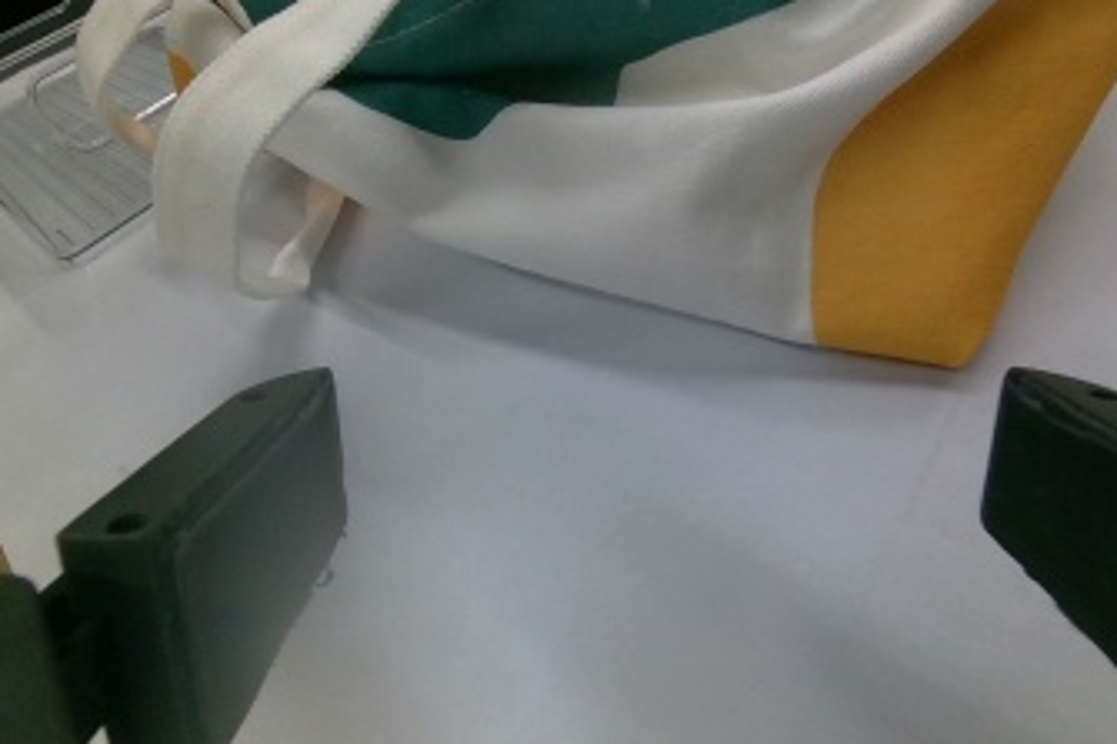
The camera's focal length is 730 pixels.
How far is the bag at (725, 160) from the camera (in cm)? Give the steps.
True size ~ 19.9 cm
Endpoints: (158, 160), (1068, 160)
Apparent size = 1068 - 158 = 910 px
Depth = focal length * true size / apparent size = 730 * 19.9 / 910 = 16.0 cm
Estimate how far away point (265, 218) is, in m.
0.259
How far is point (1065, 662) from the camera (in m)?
0.128
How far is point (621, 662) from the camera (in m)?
0.146
